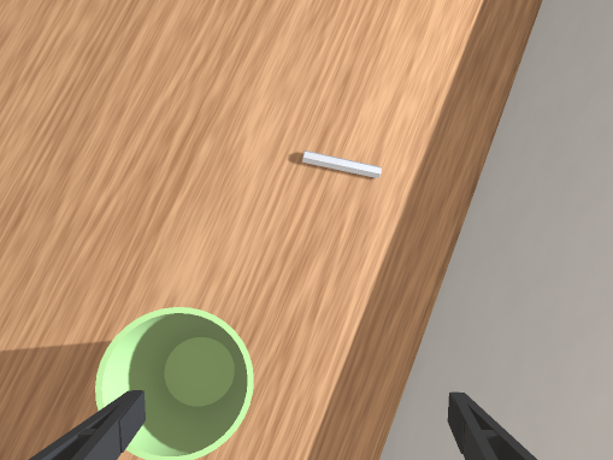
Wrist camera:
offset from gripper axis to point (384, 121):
Right 2.0 inches / up 4.0 inches
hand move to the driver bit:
Right 0.7 inches / up 2.7 inches / forward 9.7 inches
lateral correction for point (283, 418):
Left
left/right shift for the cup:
Left 3.6 inches
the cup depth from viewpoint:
14.3 inches
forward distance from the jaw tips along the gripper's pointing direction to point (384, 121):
10.7 inches
